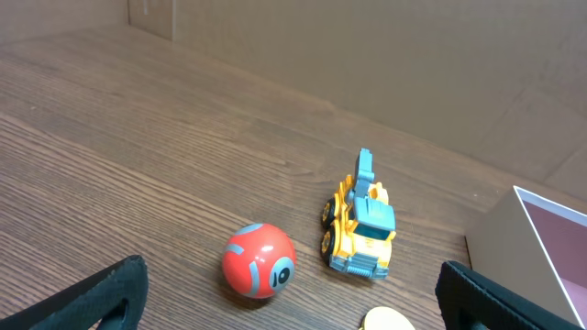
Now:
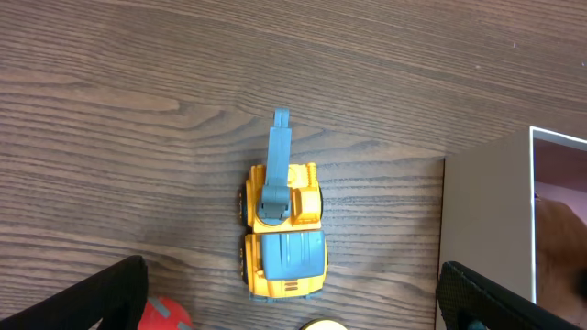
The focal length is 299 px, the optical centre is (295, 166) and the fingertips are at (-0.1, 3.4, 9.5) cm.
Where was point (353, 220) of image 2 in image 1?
[402, 253]
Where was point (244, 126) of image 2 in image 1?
[324, 182]
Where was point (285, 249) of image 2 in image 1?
[370, 207]
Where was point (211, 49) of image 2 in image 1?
[306, 146]
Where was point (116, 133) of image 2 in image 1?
[247, 164]
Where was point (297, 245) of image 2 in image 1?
[378, 207]
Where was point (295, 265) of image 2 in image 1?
[377, 218]
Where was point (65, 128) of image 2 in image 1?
[218, 155]
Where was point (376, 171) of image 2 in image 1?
[415, 229]
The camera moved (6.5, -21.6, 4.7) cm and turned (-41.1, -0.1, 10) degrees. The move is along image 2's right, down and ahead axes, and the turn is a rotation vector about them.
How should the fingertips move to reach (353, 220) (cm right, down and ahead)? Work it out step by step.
In image 1: (402, 253)
Lens distortion: small
Corrected for the turn = (402, 253) rotated by (41.1, 0.1, -10) degrees = (405, 5)
Disparity in y = 5 - 220 = -215 px
Pixels from centre = 5 - 166 = -161 px
Depth = (focal length * move down - pixels from centre * move ahead) / disparity = (299 * (-21.6) - (-161) * 4.7) / (-215) = (-6458.4 - (-756.7)) / (-215) = -5701.7 / (-215) = 26.5 cm
Right of the camera = (x - centre x) * depth / focal length = (353 - 295) * 26.5 / 299 = 5.1 cm
Down from the camera = (y - centre y) * depth / focal length = (220 - 166) * 26.5 / 299 = 4.8 cm
From the fingertips = (right, down, depth) - fingertips = (5.1, 4.8, 26.5) - (-0.1, 3.4, 9.5) = (5.2, 1.4, 17.0) cm
If I closed now, would that point be between the fingertips? no
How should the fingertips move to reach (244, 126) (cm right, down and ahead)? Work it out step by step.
In image 1: (324, 182)
Lens distortion: small
Corrected for the turn = (324, 182) rotated by (41.1, 0.1, -10) degrees = (313, -74)
Disparity in y = -74 - 126 = -200 px
Pixels from centre = -74 - 166 = -240 px
Depth = (focal length * move down - pixels from centre * move ahead) / disparity = (299 * (-21.6) - (-240) * 4.7) / (-200) = (-6458.4 - (-1128)) / (-200) = -5330.4 / (-200) = 26.7 cm
Right of the camera = (x - centre x) * depth / focal length = (244 - 295) * 26.7 / 299 = -4.6 cm
Down from the camera = (y - centre y) * depth / focal length = (126 - 166) * 26.7 / 299 = -3.6 cm
From the fingertips = (right, down, depth) - fingertips = (-4.6, -3.6, 26.7) - (-0.1, 3.4, 9.5) = (-4.5, -7.0, 17.2) cm
If I closed now, would that point be between the fingertips? no
